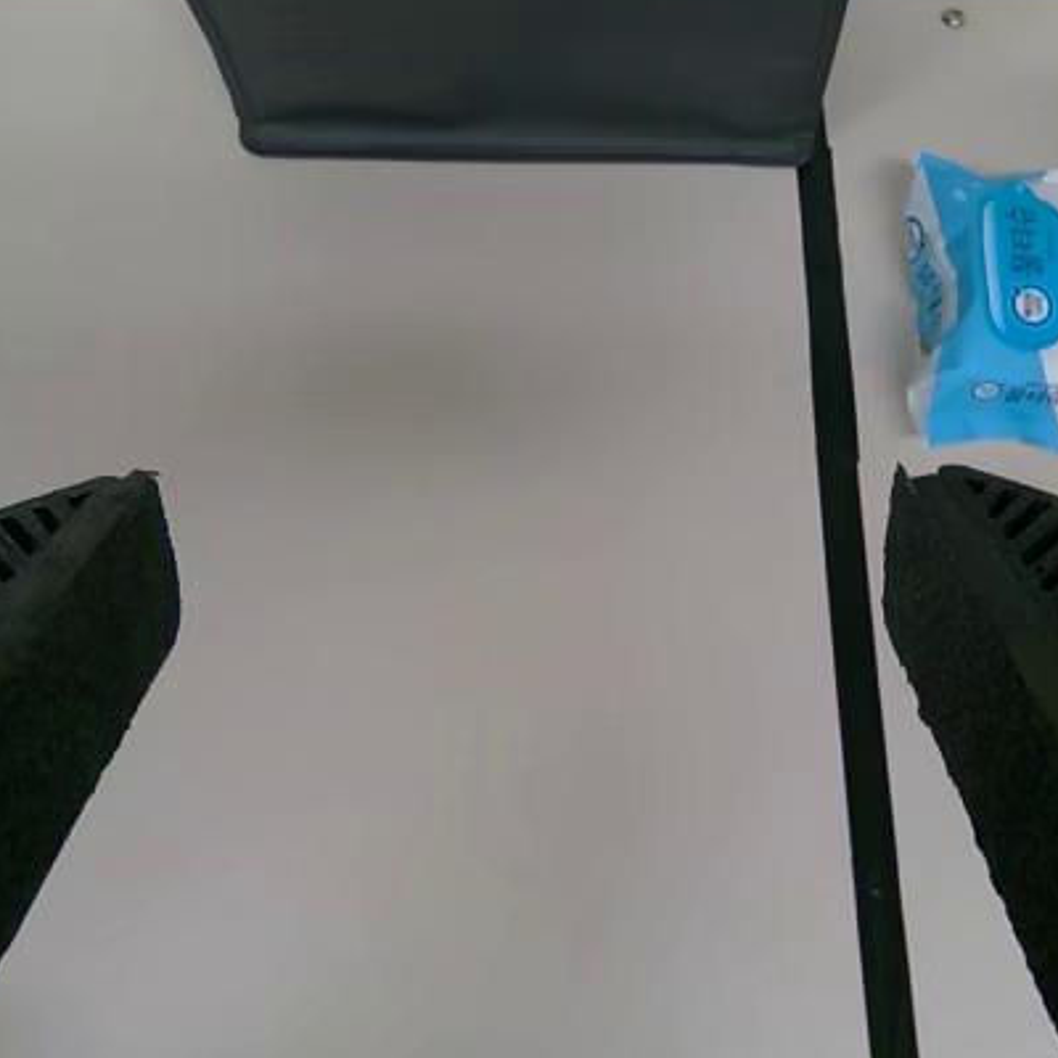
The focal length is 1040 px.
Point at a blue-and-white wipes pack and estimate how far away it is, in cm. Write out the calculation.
Location: (1017, 366)
Edges: (1012, 179), (1016, 441)
Apparent size = sqrt((1016 - 1012)^2 + (441 - 179)^2) = 262 px
Physical size: about 12.0 cm
Depth = focal length * physical size / apparent size = 1040 * 12.0 / 262 = 47.6 cm
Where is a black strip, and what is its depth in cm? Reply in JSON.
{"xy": [823, 263], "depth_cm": 51.9}
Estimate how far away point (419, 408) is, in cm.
48.2
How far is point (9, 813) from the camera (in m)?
0.081
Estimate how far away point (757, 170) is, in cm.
54.1
